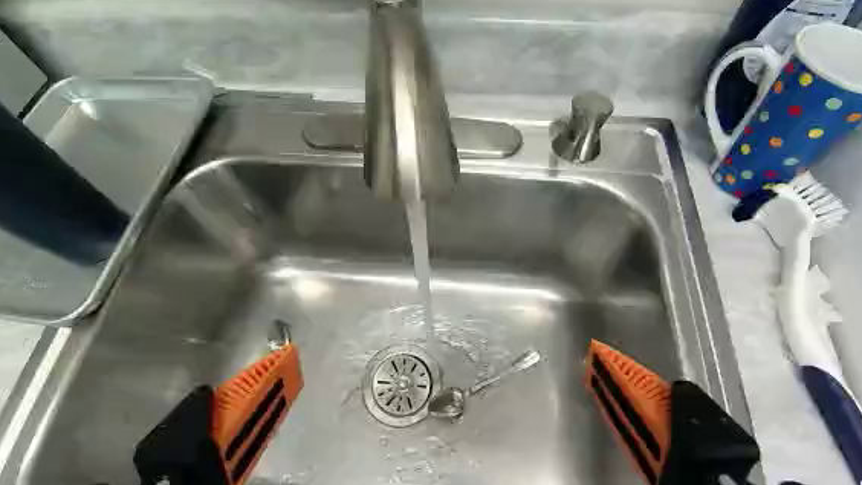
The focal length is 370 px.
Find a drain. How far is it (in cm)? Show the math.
Pixel: (399, 386)
Opposite edges: (383, 423), (415, 346)
Span in the image = √((415 − 383)² + (423 − 346)²) = 83 px
Real span ≈ 11.2 cm
Distance from the camera = focal length × real span ÷ span in the image = 370 × 11.2 ÷ 83 = 49.9 cm
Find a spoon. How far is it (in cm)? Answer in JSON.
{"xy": [502, 377], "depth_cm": 51.1}
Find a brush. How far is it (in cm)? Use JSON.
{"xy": [818, 329], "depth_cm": 30.9}
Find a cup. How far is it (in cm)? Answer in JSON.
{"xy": [22, 178], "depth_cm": 28.2}
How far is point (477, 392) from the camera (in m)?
0.505
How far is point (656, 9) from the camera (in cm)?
38.7
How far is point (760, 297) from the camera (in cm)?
33.5
